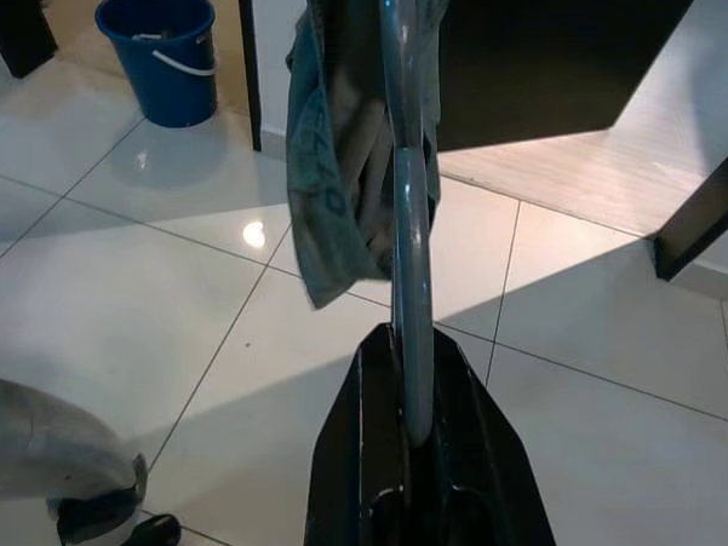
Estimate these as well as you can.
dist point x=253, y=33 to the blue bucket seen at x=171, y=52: 24.8 cm
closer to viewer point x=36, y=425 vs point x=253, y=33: Point x=36, y=425
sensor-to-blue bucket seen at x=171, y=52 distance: 120.1 cm
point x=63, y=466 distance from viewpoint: 46.2 cm
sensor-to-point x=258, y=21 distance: 108.0 cm
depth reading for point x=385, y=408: 7.3 cm
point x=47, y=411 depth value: 44.4 cm
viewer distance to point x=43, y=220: 115.6 cm
